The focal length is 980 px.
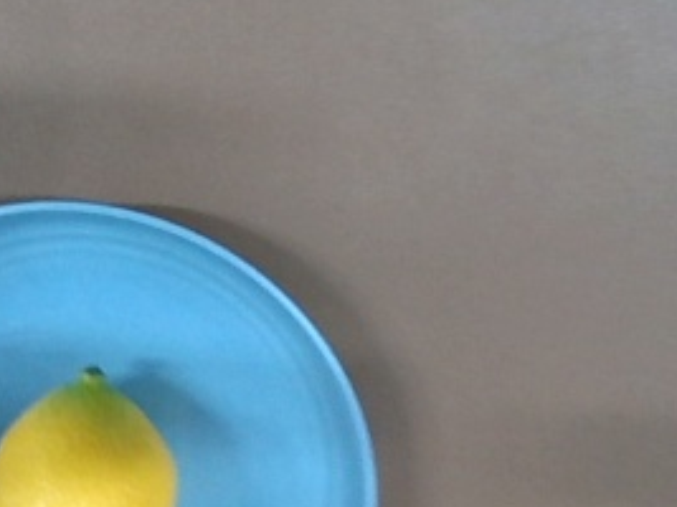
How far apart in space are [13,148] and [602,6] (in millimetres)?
196

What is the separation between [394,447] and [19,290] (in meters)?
0.138

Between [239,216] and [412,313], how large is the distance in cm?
6.7

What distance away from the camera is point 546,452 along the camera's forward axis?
0.344 metres

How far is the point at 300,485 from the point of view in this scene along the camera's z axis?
333 mm

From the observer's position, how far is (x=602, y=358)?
13.29 inches

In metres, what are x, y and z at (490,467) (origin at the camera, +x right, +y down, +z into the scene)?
(0.054, 0.076, 0.345)

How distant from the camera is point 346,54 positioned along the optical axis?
0.318m

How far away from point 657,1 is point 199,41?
5.80 inches

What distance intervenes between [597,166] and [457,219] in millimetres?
49

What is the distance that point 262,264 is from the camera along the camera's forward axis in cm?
33.1

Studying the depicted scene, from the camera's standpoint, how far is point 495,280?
0.332 metres

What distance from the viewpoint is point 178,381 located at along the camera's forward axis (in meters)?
0.331

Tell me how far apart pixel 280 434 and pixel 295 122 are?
10.5 centimetres

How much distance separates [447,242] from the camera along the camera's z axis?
1.083ft

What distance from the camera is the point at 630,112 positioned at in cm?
32.2

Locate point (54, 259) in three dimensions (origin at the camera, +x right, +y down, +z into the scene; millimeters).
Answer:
(-92, 2, 319)

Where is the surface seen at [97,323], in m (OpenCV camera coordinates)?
(-0.080, 0.023, 0.327)
